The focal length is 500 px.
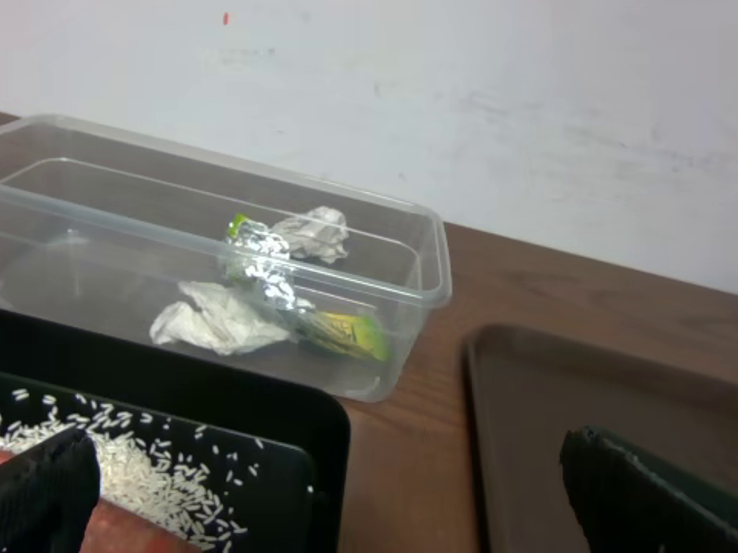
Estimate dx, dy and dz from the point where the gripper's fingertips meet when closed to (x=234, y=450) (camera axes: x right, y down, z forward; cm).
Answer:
(-6.8, 6.6, 18.3)

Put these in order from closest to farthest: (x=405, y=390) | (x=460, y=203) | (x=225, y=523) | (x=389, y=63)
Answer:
1. (x=225, y=523)
2. (x=405, y=390)
3. (x=389, y=63)
4. (x=460, y=203)

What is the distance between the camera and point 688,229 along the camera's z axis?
0.63 metres

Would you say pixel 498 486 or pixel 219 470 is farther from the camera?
pixel 498 486

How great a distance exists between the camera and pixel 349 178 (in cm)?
61.7

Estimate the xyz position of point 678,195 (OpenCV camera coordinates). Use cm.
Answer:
(35.8, -9.4, 60.8)

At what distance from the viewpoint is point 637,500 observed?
0.08 meters

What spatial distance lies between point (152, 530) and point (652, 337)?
48.7 cm

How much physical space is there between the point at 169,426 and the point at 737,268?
68.4cm

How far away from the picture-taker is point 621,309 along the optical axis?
0.55 metres

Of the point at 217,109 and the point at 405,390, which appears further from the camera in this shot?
the point at 217,109

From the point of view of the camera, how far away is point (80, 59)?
0.56m

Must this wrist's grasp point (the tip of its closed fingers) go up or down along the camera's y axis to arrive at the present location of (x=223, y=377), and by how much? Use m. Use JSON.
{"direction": "down", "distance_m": 0.023}

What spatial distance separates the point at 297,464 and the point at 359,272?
17.2 centimetres

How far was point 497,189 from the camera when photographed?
615 mm

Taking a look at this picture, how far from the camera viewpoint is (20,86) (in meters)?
0.58

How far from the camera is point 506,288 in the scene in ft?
1.73

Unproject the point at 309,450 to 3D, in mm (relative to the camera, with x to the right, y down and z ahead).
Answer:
(-35, 102, 290)

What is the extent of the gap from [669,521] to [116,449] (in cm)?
26.2

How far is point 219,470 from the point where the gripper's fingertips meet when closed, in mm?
198

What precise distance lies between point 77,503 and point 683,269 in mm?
724

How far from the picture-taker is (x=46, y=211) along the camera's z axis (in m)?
0.27

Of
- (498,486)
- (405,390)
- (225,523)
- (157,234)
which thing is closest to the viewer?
(225,523)

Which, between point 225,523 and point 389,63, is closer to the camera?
point 225,523

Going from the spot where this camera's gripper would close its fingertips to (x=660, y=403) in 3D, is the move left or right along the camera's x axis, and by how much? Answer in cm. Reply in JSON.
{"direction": "right", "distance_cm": 24.4}

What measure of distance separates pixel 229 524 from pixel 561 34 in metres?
0.54

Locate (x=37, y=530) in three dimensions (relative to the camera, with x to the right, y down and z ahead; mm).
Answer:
(-53, 40, 74)
